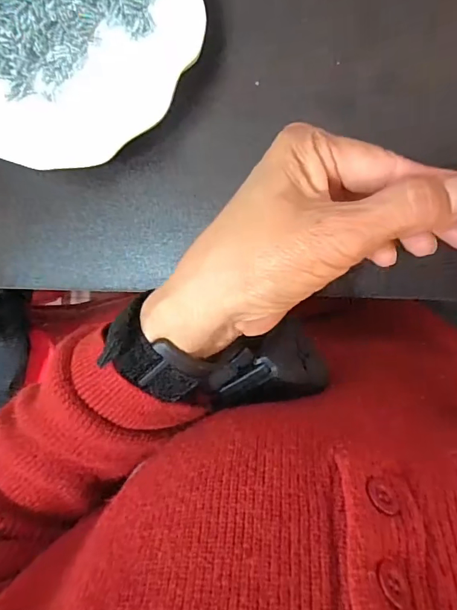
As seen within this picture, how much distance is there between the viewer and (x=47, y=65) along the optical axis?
0.967 ft

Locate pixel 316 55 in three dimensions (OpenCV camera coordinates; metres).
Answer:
(0.053, -0.149, 0.261)

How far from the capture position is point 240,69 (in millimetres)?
275

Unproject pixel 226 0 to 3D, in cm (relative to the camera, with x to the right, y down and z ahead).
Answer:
(0.0, -18.6, 27.1)

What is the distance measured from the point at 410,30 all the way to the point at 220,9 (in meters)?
0.113

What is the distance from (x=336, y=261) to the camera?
6.38 inches

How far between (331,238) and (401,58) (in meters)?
0.158

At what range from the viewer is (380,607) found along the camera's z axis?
124 mm

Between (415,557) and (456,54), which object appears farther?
(456,54)

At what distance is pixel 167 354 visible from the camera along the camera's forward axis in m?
0.190

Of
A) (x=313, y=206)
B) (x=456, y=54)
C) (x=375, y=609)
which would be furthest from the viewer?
(x=456, y=54)

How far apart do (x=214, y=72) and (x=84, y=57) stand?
0.280 feet

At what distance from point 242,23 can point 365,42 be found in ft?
0.248

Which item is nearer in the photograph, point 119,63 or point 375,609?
point 375,609

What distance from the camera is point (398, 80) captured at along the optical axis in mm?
250

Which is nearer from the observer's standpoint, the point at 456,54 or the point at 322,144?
the point at 322,144

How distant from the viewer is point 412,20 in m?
0.244

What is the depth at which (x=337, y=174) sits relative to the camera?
0.590 feet

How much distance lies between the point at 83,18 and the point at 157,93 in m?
0.073

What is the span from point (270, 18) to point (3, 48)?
17.2 cm

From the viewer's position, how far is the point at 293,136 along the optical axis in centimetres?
18.1

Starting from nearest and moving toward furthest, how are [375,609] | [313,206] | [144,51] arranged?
[375,609], [313,206], [144,51]

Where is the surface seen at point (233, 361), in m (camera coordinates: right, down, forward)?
(0.003, 0.027, 0.217)
